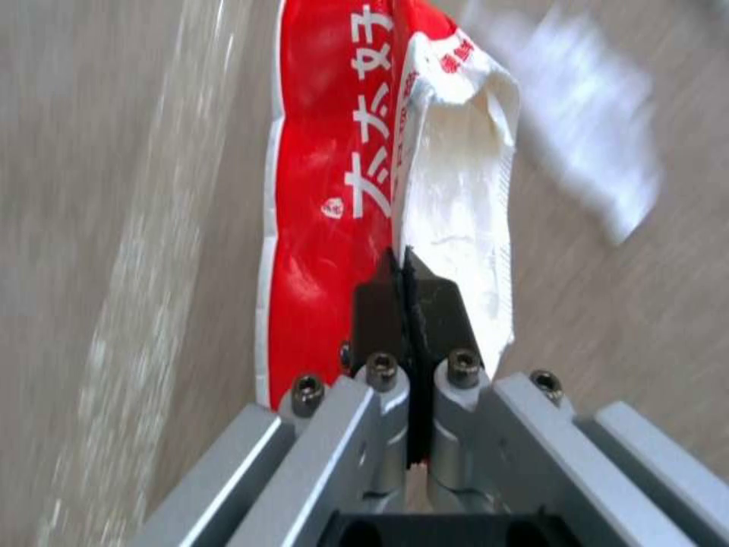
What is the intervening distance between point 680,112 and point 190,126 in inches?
14.90

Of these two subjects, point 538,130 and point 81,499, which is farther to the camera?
point 538,130

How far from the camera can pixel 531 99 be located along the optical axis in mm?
277

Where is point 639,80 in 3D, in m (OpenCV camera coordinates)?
(0.230, -0.119, 0.307)

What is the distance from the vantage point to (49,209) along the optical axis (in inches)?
7.53

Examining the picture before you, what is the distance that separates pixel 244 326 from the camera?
0.630ft

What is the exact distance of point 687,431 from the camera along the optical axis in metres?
0.221

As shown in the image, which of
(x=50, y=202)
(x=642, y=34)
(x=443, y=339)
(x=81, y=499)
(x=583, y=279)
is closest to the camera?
(x=443, y=339)

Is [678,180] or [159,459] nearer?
[159,459]

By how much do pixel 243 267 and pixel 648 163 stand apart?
301 mm

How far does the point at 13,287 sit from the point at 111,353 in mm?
53

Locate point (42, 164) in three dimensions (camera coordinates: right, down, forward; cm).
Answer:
(-17.3, -4.3, 19.8)

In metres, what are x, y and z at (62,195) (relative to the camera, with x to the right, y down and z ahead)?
(-0.160, -0.030, 0.195)

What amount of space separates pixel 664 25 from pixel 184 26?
399mm

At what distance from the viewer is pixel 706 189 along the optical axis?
28.5cm

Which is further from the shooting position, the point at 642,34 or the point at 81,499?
the point at 642,34

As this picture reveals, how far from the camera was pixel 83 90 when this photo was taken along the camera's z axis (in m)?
0.215

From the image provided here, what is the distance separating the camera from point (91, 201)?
19.6 centimetres

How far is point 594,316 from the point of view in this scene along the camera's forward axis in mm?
233

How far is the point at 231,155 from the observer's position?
0.722ft

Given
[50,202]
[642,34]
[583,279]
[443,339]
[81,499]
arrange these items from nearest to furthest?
[443,339]
[81,499]
[50,202]
[583,279]
[642,34]

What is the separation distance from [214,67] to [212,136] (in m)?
0.041

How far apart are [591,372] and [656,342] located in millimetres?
54
